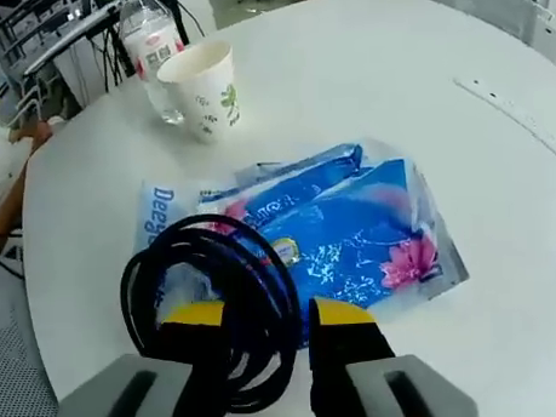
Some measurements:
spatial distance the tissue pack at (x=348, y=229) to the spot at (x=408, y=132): 14.6 centimetres
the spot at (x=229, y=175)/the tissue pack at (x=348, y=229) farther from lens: the spot at (x=229, y=175)
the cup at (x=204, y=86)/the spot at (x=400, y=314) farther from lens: the cup at (x=204, y=86)
